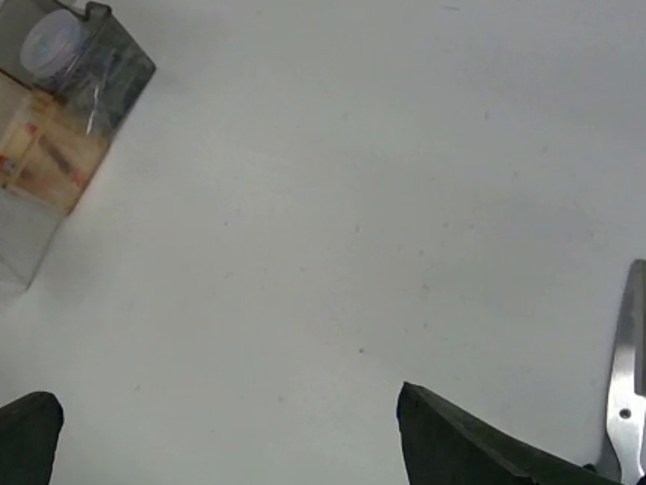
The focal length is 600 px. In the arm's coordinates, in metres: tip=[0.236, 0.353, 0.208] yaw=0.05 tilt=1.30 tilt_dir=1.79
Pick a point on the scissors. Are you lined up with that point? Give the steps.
Scissors: pixel (618, 464)
Where the gripper would land if lowered straight down: (433, 477)
Error right in the picture ≈ 0.080 m
Error up in the picture ≈ -0.002 m
Picture right, in the arm's axes = (cos(yaw), sin(yaw)) = (cos(0.05), sin(0.05)) = (0.999, 0.050)
Picture up, in the arm's axes = (-sin(yaw), cos(yaw)) = (-0.050, 0.999)
Move = error right × picture right + error up × picture up = 0.080 × (0.999, 0.050) + (-0.002) × (-0.050, 0.999) = (0.080, 0.002) m
New position = tip + move = (0.236, 0.353) + (0.080, 0.002) = (0.316, 0.355) m
Distance to move = √(0.080² + 0.002²) = 0.080 m
Lined up (within 0.02 m)? 0.080 ≥ 0.02, so no
